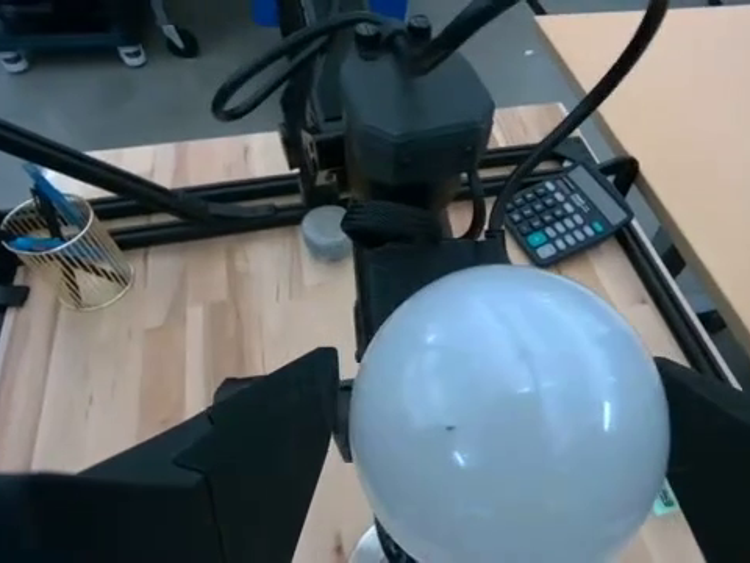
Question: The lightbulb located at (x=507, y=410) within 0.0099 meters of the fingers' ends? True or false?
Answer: false

